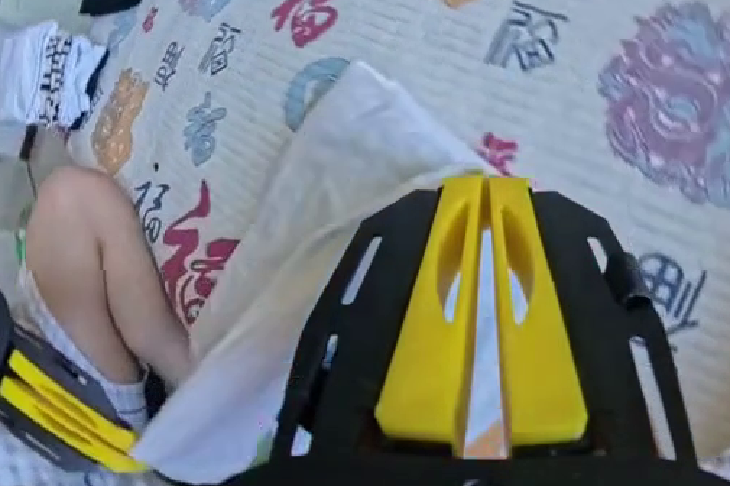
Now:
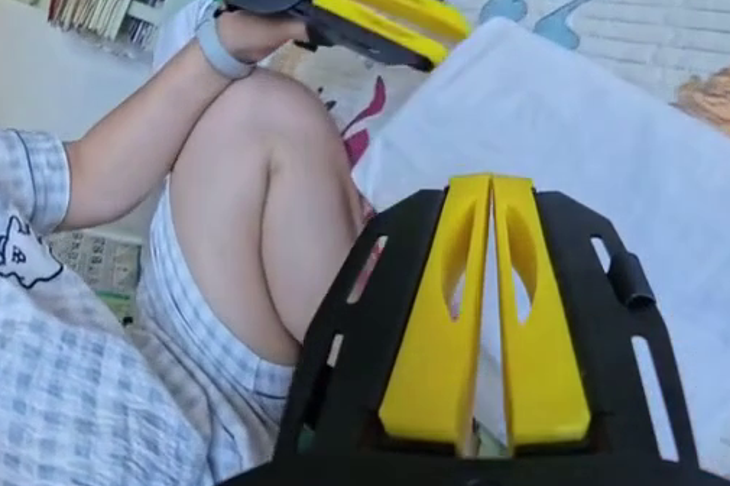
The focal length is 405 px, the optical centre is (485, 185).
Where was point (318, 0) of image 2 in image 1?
moved
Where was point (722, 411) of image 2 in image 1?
hidden
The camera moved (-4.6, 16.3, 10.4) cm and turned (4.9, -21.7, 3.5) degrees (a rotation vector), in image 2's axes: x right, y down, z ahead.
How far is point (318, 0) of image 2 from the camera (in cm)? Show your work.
In image 1: it moved, so can't triangulate
Depth by eye ≈ 23.9 cm
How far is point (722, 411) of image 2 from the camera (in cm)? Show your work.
In image 1: hidden, so can't triangulate
Depth by eye ≈ 16.0 cm
